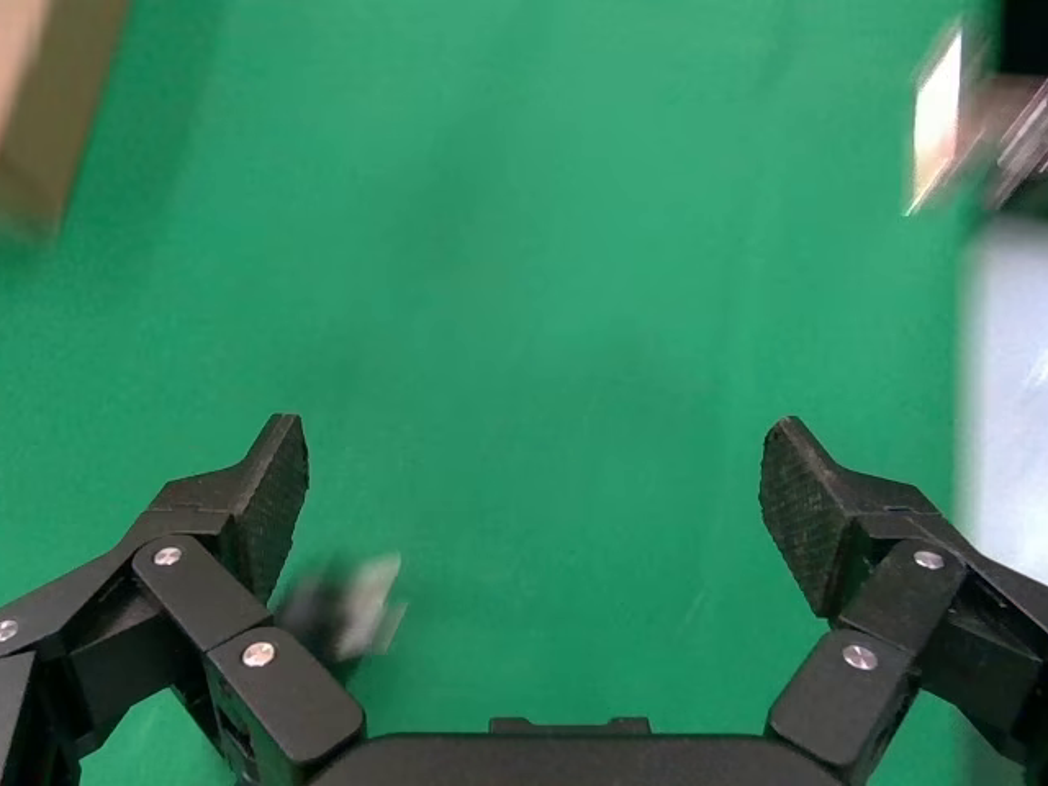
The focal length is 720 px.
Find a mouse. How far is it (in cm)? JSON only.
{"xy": [343, 601], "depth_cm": 26.8}
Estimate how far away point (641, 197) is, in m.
0.296
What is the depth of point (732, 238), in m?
0.295
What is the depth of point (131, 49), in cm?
29.8
